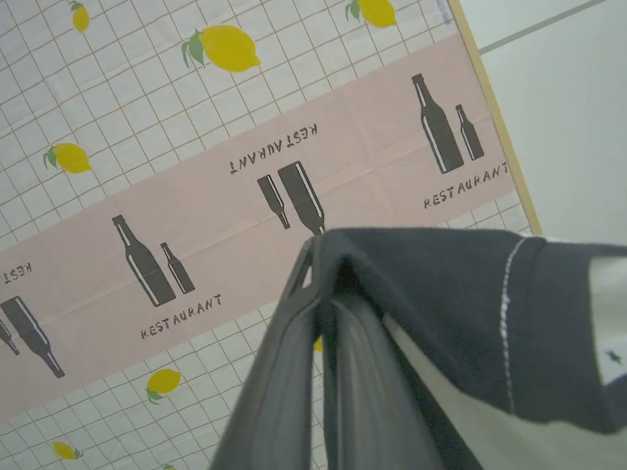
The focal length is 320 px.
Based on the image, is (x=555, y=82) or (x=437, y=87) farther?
(x=555, y=82)

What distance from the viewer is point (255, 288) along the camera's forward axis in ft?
2.028

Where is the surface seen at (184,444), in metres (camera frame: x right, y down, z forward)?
(-0.272, 0.442, 0.678)

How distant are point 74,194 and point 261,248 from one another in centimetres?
34.9

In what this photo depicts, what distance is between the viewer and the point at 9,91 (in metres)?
0.528

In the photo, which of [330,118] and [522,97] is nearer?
[330,118]

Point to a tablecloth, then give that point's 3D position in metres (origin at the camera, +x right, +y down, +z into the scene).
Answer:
(28,98), at (-0.497, -0.238, 0.532)

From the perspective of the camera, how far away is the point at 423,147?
58.3 cm

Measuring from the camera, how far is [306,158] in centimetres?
57.7

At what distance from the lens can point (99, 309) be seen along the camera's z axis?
2.005ft

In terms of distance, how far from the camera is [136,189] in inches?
22.54

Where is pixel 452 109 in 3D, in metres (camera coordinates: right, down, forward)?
(0.251, -0.226, 0.572)

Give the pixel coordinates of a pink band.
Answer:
(210, 215)

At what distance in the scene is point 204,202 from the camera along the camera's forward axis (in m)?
0.583

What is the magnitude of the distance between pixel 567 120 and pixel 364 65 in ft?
1.818

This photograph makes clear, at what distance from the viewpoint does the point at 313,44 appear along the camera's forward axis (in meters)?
0.540

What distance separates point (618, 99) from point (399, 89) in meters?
0.621

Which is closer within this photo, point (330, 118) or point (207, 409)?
point (330, 118)

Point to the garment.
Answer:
(452, 281)

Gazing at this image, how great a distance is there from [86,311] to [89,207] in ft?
0.666
